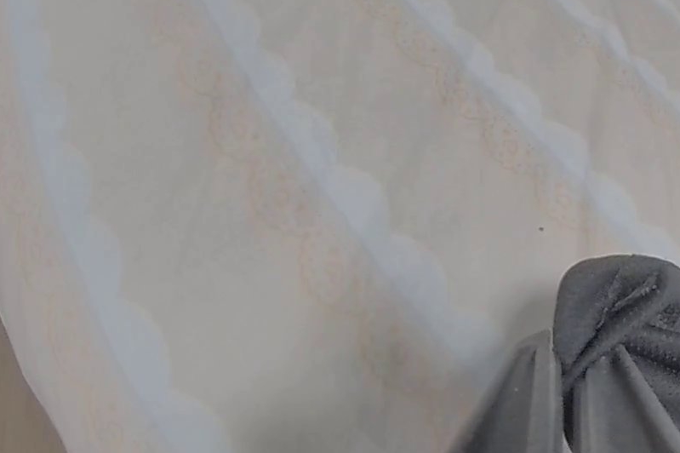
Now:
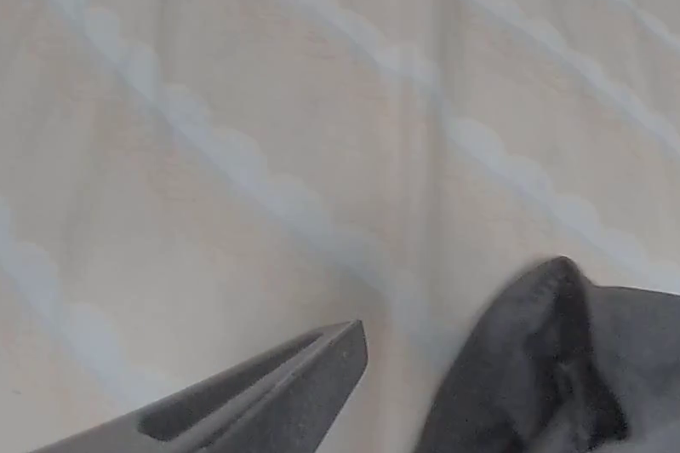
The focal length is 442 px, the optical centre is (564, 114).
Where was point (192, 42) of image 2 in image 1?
[636, 36]
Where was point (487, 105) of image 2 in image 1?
out of view
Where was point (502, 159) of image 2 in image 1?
out of view
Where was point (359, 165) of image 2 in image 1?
out of view
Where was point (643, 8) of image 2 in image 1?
out of view
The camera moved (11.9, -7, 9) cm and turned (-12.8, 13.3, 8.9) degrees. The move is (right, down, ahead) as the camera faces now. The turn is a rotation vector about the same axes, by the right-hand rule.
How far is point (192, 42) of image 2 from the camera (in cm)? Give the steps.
Match in image 1: (636, 36)
Lens distortion: too large to triangulate
Estimated depth: about 14.1 cm
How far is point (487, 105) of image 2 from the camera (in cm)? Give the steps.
Match in image 1: out of view, so can't triangulate
Estimated depth: about 19.8 cm
